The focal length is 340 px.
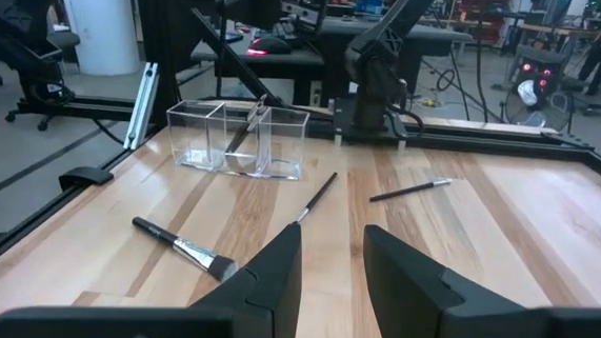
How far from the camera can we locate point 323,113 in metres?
0.666

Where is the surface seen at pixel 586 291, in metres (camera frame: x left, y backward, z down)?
(-0.262, -0.307, 0.112)

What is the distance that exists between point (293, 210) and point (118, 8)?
3933 millimetres

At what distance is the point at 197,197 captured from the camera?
1.339ft

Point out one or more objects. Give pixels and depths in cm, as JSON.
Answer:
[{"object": "thin brush", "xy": [244, 125], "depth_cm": 42.8}]

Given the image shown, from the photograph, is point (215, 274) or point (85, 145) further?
point (85, 145)

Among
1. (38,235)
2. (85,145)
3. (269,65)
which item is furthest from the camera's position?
(85,145)

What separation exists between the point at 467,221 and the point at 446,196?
0.056 meters

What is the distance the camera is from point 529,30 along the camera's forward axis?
401.5 centimetres

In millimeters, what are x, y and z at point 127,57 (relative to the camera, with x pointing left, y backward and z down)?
(1851, -3672, -1195)

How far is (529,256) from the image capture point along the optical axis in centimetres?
34.7

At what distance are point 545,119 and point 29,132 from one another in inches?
163.05

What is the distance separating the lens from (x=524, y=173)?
0.522 metres

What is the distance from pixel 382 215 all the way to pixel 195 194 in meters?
0.226

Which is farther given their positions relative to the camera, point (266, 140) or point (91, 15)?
point (91, 15)

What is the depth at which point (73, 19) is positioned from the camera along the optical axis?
3392 mm

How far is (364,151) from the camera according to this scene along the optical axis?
0.559 metres

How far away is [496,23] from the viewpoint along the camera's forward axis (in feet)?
14.084
